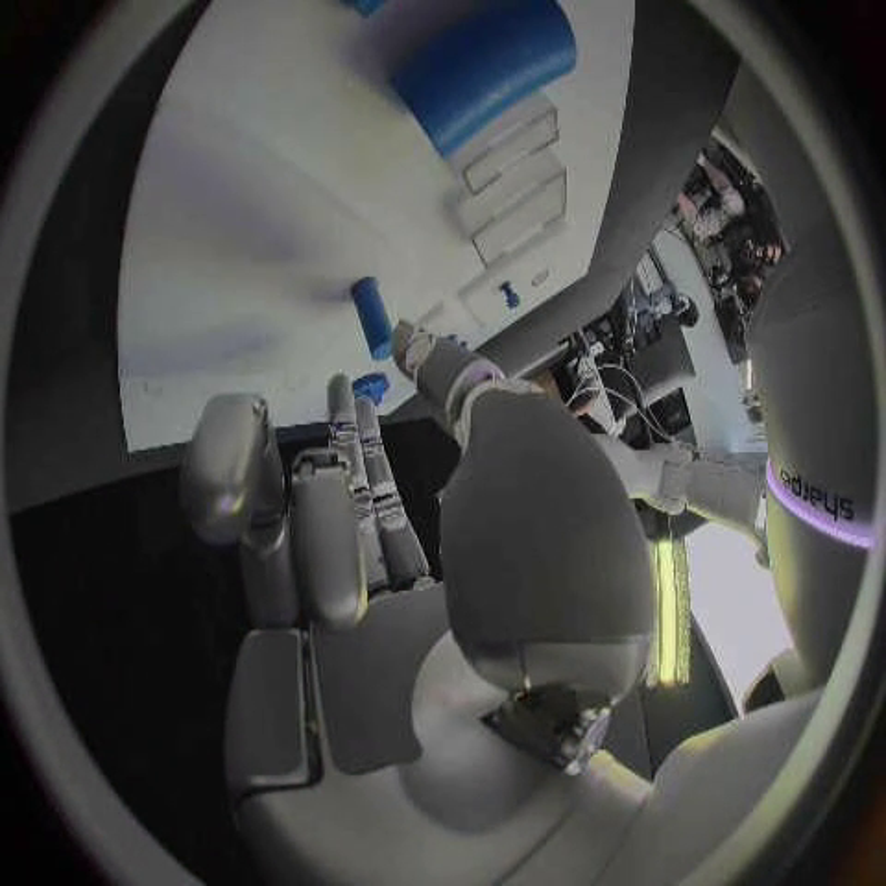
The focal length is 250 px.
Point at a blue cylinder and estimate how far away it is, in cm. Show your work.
Location: (368, 299)
Opposite edges: (362, 280), (385, 356)
Size in pixels = sqrt((385 - 362)^2 + (356 - 280)^2) = 79 px
Actual size ≈ 4.3 cm
Depth = focal length * actual size / size in pixels = 250 * 4.3 / 79 = 13.6 cm
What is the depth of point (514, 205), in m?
0.118
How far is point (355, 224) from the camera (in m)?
0.105
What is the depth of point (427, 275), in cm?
17.1
